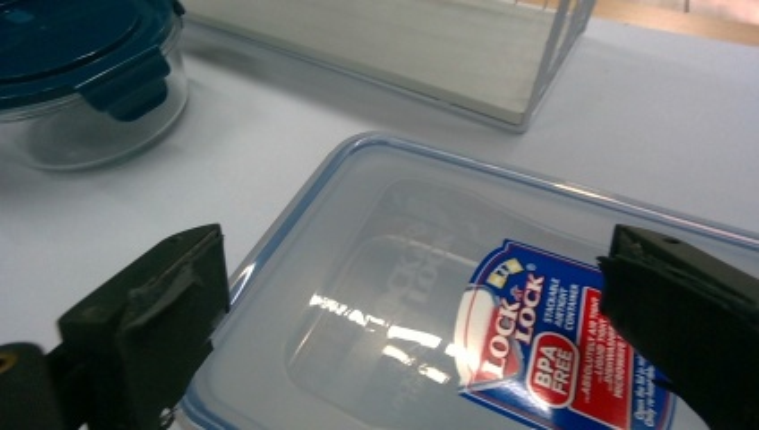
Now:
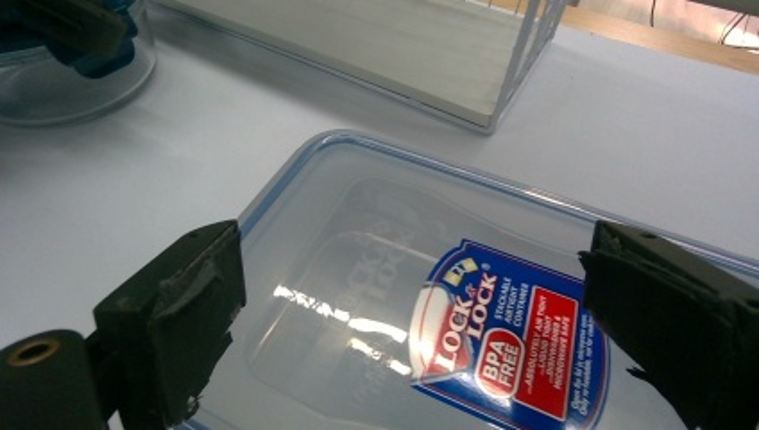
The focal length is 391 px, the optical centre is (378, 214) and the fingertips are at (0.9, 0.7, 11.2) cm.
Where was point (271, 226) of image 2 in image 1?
[305, 232]
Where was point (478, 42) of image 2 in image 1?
[506, 39]
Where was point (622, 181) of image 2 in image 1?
[668, 173]
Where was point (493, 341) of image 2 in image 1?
[543, 346]
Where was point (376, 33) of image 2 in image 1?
[402, 35]
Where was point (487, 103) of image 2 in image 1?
[519, 100]
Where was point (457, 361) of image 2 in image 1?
[506, 367]
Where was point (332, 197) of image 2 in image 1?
[366, 201]
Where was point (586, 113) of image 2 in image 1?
[624, 106]
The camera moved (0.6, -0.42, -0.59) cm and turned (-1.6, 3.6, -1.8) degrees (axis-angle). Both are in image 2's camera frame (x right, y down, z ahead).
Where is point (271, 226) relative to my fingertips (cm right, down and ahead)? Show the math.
Same point in image 1: (305, 232)
Lens distortion: small
Without the rotation = (305, 232) rotated by (1.6, -3.6, 1.8) degrees = (279, 219)
Parallax in x = 279 - 271 = 8 px, too small to triangulate
Depth by eye ≈ 21.9 cm
Right of the camera = (x - centre x) × depth / focal length = (271 - 378) × 21.9 / 391 = -6.0 cm
Down from the camera = (y - centre y) × depth / focal length = (226 - 214) × 21.9 / 391 = 0.7 cm
Offset = (right, down, depth) - fingertips = (-6.0, 0.7, 21.9) - (0.9, 0.7, 11.2) = (-6.9, 0.0, 10.7) cm
If I closed now, would that point be between the fingertips? no
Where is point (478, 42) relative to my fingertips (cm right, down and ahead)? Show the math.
Same point in image 1: (506, 39)
Lens distortion: small
Without the rotation = (506, 39) rotated by (1.6, -3.6, 1.8) degrees = (486, 33)
Parallax in y = 33 - 42 = -9 px, too small to triangulate
Depth by eye ≈ 32.1 cm
Right of the camera ≈ 8.3 cm
Down from the camera ≈ -14.3 cm
Offset = (right, down, depth) - fingertips = (8.3, -14.3, 32.1) - (0.9, 0.7, 11.2) = (7.4, -15.0, 20.9) cm
If I closed now, would that point be between the fingertips? no
